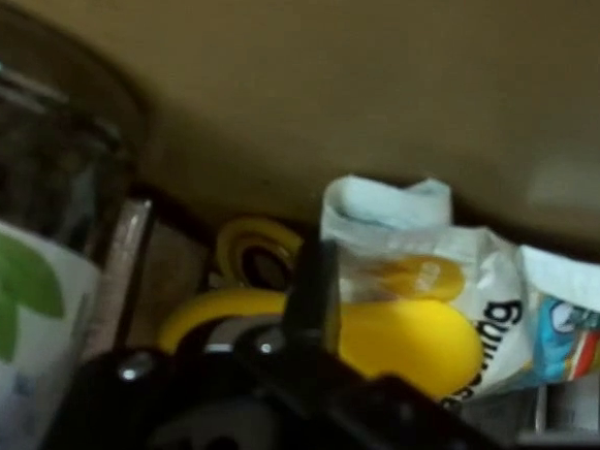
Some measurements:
- camera-to-blue patterned packet located at (x=585, y=339) distance: 0.174 m
- viewer distance to the white-and-yellow seasoning packet located at (x=503, y=256): 0.148 m
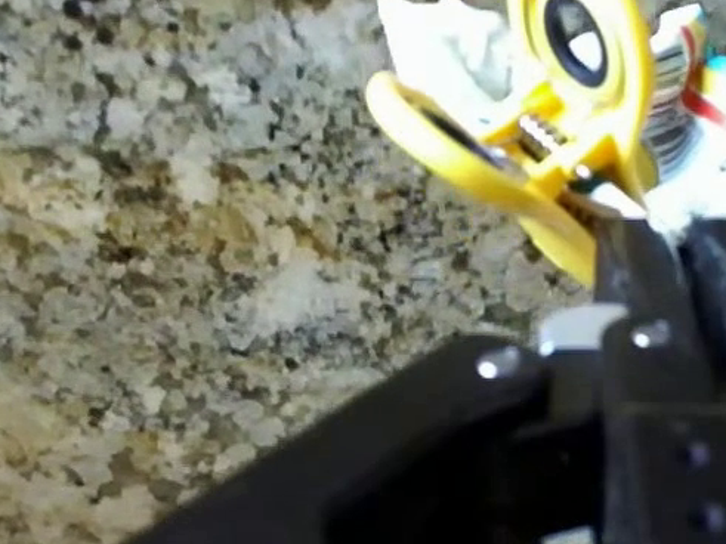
- camera-to-spot at pixel (x=552, y=178) distance: 0.178 m
- viewer distance to the spot at pixel (x=389, y=398): 0.115 m
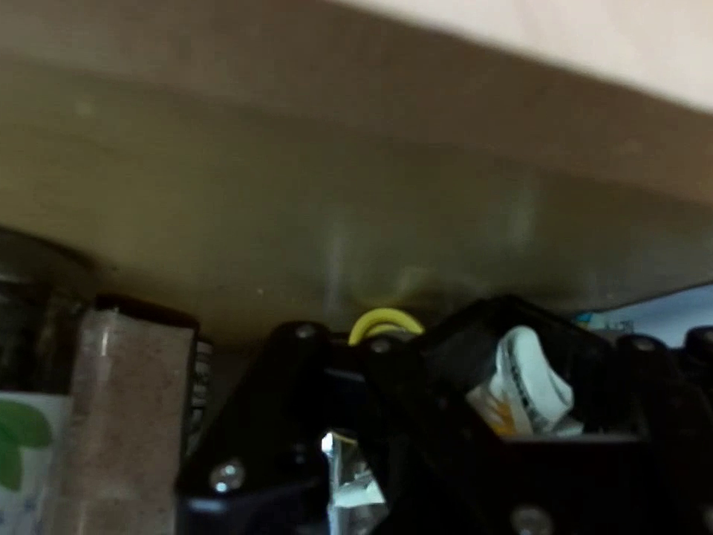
- camera-to-brownish package located at (x=125, y=424) distance: 0.158 m
- viewer distance to the white packet located at (x=541, y=375): 0.131 m
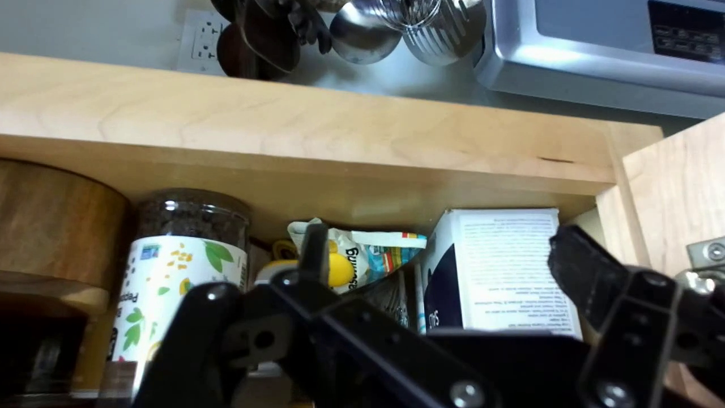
- camera-to-spot at pixel (x=94, y=18) distance: 0.556 m
- viewer distance to the carton located at (x=509, y=266): 0.258 m
